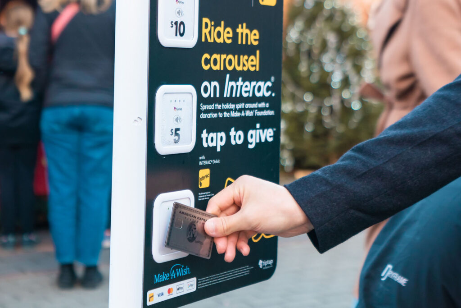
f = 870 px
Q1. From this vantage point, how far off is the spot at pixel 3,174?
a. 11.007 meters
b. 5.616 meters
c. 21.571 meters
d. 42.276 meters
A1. b.

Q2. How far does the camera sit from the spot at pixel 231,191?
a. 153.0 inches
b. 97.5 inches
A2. b.

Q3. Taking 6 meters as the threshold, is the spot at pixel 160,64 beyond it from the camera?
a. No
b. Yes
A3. a.

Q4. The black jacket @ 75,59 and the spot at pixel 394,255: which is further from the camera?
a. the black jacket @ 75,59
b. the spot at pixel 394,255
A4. a.

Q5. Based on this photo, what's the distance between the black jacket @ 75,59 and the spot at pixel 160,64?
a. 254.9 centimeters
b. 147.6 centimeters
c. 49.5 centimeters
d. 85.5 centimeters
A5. a.

